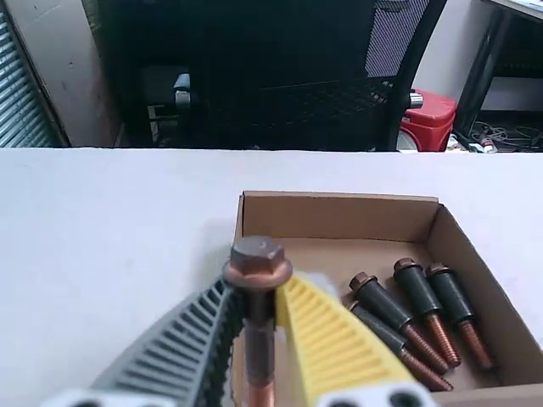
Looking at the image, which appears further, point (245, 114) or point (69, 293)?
point (245, 114)

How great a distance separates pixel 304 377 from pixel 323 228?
217mm

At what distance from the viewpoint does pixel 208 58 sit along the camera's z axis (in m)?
0.636

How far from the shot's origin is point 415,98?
31.28 inches

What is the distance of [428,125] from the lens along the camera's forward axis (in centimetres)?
132.7

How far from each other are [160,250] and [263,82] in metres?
0.461

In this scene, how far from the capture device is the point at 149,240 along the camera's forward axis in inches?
11.94

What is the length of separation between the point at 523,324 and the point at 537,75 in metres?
1.964

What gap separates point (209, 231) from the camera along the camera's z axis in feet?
1.041

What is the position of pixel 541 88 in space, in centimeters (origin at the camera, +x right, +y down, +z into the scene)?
(128.3, -55.2, 182.0)

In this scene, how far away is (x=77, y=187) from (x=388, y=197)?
0.912 feet

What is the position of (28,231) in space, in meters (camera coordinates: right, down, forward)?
(-0.192, 0.022, 0.303)

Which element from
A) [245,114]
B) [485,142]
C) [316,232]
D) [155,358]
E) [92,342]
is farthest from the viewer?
[485,142]

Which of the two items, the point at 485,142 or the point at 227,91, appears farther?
the point at 485,142

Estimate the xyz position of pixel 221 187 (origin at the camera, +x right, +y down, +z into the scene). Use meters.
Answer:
(-0.050, -0.016, 0.372)

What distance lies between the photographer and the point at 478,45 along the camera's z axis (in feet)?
5.717

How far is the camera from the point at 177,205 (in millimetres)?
343

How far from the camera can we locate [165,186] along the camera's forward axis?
0.368m

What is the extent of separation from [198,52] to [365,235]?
46.8cm

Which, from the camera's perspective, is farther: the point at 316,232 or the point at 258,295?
the point at 316,232

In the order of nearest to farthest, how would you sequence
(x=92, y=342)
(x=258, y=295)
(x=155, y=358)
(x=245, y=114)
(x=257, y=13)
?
1. (x=155, y=358)
2. (x=258, y=295)
3. (x=92, y=342)
4. (x=257, y=13)
5. (x=245, y=114)

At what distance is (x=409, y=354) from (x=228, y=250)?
0.482 feet

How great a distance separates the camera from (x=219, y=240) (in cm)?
30.8
